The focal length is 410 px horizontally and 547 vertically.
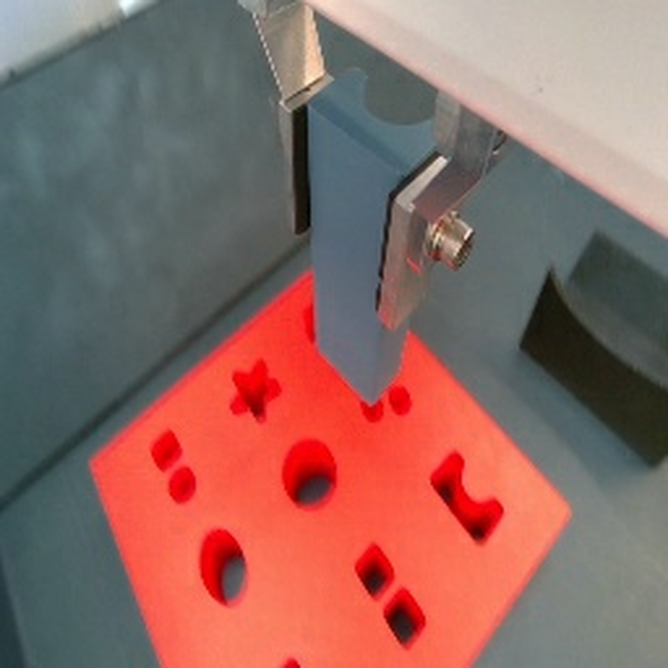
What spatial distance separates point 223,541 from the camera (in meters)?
0.27

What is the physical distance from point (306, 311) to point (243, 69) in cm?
19.9

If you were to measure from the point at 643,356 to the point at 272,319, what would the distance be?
12.24 inches

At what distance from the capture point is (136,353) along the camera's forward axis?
14.53 inches

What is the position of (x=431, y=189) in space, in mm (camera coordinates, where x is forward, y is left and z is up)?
(104, -27, 28)

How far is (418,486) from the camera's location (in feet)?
0.86

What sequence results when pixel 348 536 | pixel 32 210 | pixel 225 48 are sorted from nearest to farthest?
pixel 348 536
pixel 32 210
pixel 225 48

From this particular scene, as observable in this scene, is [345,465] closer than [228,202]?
Yes

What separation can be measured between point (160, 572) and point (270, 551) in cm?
6.9

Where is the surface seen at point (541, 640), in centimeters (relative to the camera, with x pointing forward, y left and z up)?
(26.3, -14.0, -14.8)

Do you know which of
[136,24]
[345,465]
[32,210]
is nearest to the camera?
[345,465]

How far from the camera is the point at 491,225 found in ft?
1.41

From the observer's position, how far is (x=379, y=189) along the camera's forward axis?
0.12 meters

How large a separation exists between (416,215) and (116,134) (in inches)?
13.35

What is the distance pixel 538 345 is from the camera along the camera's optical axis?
0.34m

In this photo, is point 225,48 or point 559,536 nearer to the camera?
point 559,536

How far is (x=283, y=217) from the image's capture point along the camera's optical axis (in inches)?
16.53

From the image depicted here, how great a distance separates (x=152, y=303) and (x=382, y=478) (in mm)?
240

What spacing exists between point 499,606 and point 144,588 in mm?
211

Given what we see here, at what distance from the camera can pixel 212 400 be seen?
30.5 centimetres

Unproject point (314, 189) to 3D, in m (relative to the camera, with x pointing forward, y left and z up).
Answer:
(0.140, 0.004, 0.038)

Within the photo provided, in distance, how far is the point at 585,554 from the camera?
0.28 m

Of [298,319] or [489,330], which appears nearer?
[298,319]
